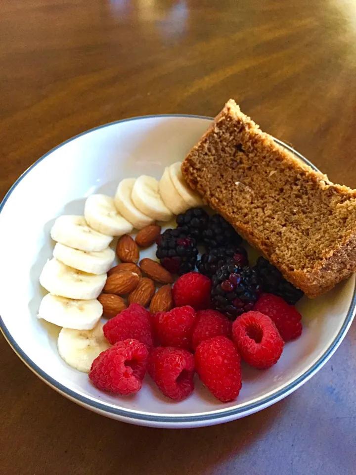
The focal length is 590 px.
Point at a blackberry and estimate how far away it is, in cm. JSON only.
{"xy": [235, 289], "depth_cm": 26.6}
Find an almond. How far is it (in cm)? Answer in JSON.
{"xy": [121, 283], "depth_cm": 29.1}
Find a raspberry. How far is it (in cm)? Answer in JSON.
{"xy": [219, 367], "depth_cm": 24.3}
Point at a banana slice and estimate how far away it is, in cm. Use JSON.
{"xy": [70, 281], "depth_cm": 28.4}
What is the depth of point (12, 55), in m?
0.375
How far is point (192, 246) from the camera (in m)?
0.298
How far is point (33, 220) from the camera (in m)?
0.298
